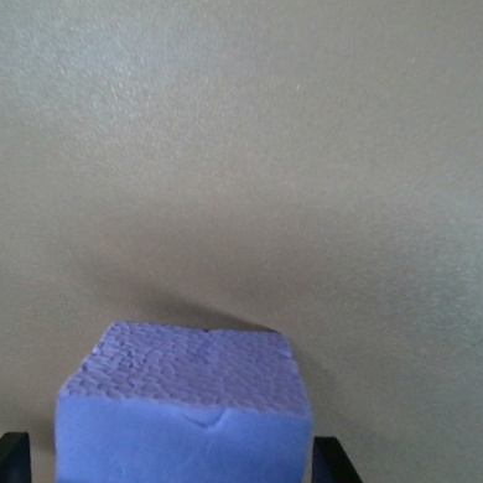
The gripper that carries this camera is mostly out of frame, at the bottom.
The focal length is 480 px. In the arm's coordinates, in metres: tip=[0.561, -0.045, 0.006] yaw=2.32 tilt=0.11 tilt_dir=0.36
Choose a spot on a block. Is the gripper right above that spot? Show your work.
Block: at (182, 424)
Going straight down, the gripper lands at: (171, 461)
Offset right in the image ≈ 0.009 m
Offset up in the image ≈ 0.039 m
Image right, in the arm's axes = (cos(yaw), sin(yaw)) = (cos(2.32), sin(2.32)) = (-0.681, 0.732)
Image up, in the arm's axes = (-sin(yaw), cos(yaw)) = (-0.732, -0.681)
Move = offset right * image right + offset up * image up = 0.009 * (-0.681, 0.732) + 0.039 * (-0.732, -0.681) = (-0.035, -0.020) m
Goal = tip + move = (0.561, -0.045) + (-0.035, -0.020) = (0.526, -0.065) m
Distance to move = sqrt((-0.035)^2 + (-0.020)^2) = 0.040 m
Lined up (within 0.02 m)? 0.040 >= 0.02, so no
